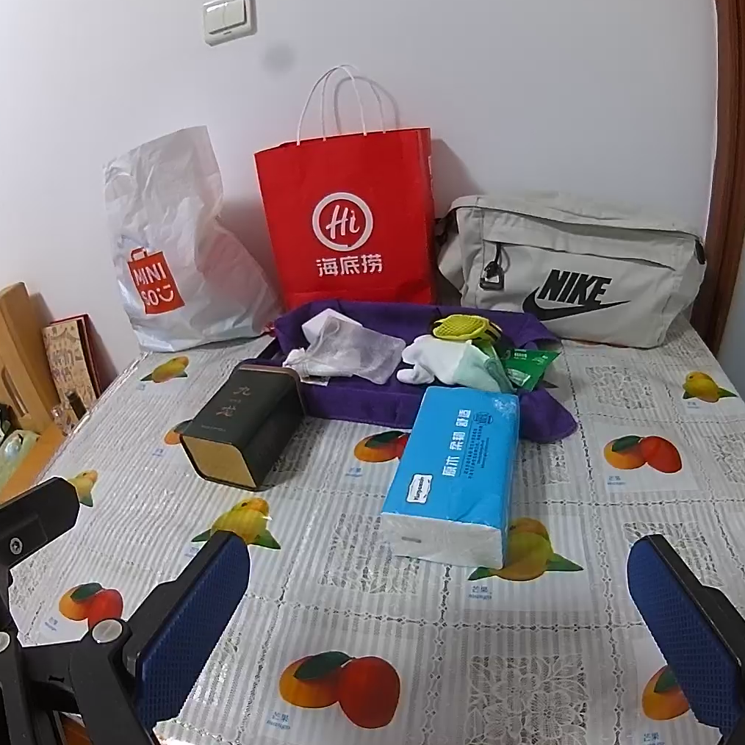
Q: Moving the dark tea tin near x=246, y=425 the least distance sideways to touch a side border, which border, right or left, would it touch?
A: left
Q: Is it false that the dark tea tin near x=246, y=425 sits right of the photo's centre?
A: yes
